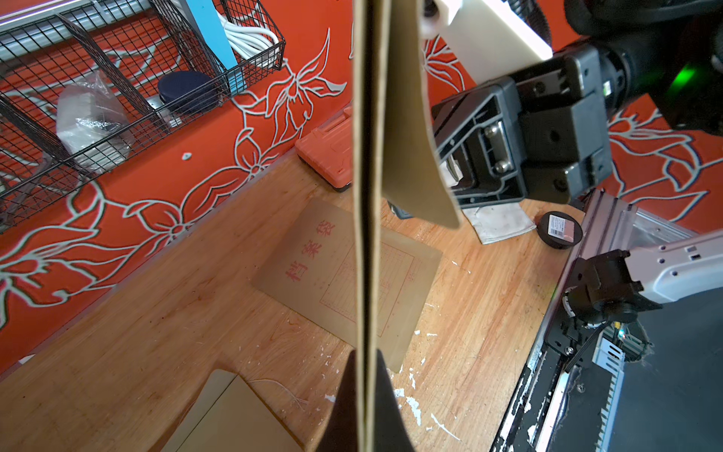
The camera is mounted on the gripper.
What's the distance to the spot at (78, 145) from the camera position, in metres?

0.307

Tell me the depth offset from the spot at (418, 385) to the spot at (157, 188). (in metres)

0.111

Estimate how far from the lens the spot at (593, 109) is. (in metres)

0.123

